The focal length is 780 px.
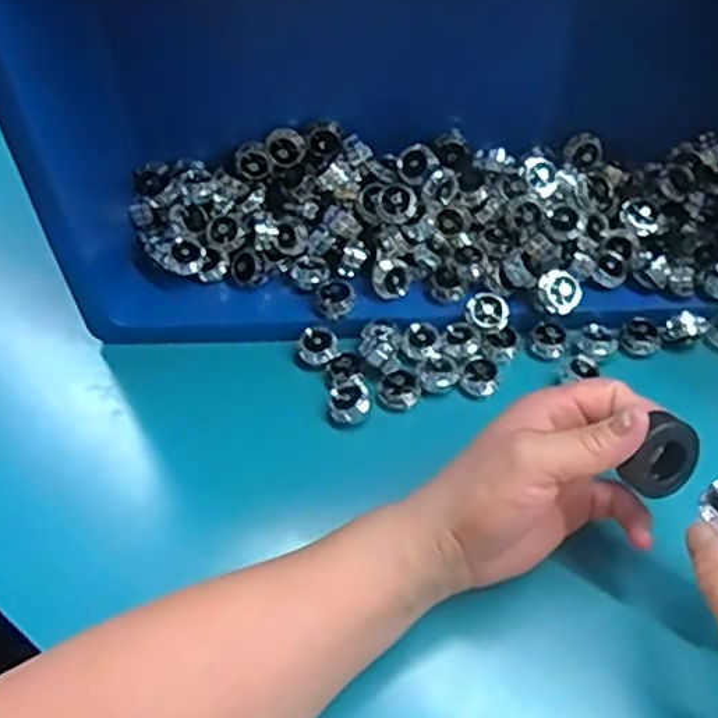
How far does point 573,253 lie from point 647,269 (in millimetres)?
47

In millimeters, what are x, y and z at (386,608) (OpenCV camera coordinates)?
(13, 107, 350)

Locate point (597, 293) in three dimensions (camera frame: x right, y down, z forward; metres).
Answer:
(0.154, -0.043, 0.489)

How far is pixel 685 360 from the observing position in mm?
482

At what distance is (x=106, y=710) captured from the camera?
1.063 feet

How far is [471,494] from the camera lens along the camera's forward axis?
34.3cm

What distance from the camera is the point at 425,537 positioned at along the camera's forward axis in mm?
346

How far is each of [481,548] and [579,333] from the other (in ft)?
0.606

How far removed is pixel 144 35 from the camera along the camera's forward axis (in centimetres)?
46.3

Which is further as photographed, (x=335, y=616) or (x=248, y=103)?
(x=248, y=103)

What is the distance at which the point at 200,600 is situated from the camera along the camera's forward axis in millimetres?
353

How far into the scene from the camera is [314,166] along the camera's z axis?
1.650 feet

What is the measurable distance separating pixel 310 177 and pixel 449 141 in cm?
9.5

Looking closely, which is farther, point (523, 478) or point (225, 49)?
point (225, 49)

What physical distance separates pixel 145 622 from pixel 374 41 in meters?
0.372

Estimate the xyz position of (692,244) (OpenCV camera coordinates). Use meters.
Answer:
(0.219, -0.075, 0.491)

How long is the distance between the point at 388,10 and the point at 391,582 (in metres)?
0.353

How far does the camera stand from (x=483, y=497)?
1.116 ft

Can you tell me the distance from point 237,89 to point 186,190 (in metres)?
0.077

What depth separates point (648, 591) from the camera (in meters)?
0.397

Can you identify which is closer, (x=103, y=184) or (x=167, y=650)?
(x=167, y=650)
